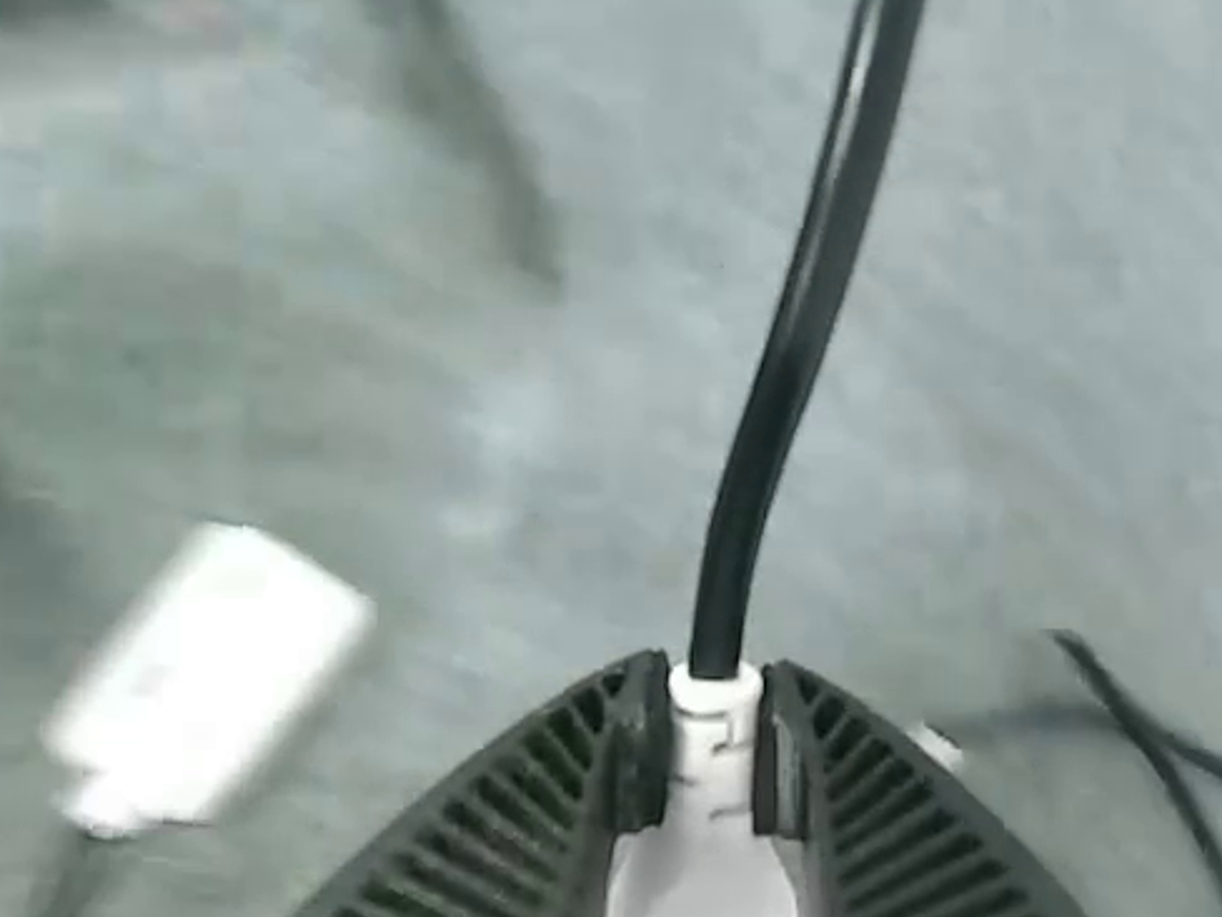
Operator: Planning a pinch grasp: is the outlet block near (204, 660) narrower than the 7 cm finger gap? Reply YES or NO.
Robot: YES
Operator: Depth of the outlet block near (204, 660) from the viewer in cm?
Robot: 22.3 cm
